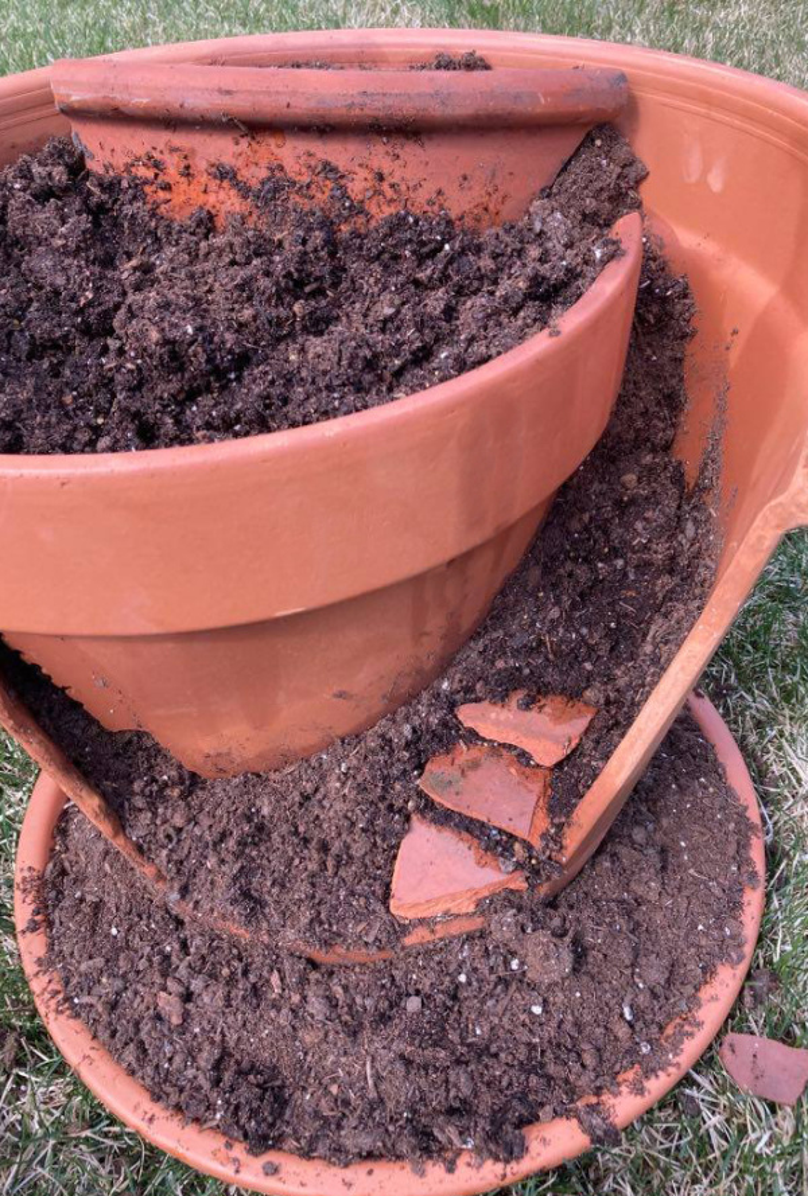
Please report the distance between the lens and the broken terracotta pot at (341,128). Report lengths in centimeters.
45.7
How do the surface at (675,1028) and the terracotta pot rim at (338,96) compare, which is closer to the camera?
terracotta pot rim at (338,96)
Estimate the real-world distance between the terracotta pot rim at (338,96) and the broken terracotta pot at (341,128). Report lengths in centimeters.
1.3
